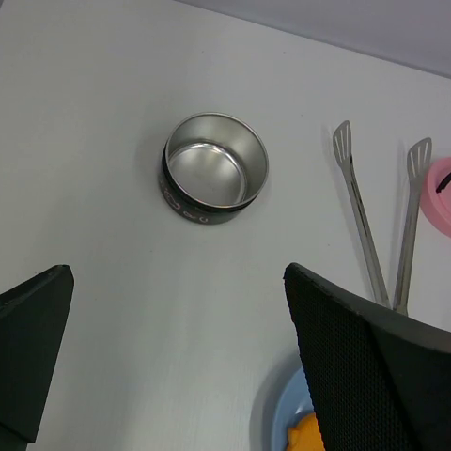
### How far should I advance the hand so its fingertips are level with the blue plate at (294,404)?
2.4cm.

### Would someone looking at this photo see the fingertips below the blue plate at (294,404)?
No.

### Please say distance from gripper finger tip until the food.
32.0cm.

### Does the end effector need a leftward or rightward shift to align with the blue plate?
Right.

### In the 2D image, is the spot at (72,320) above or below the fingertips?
Below.

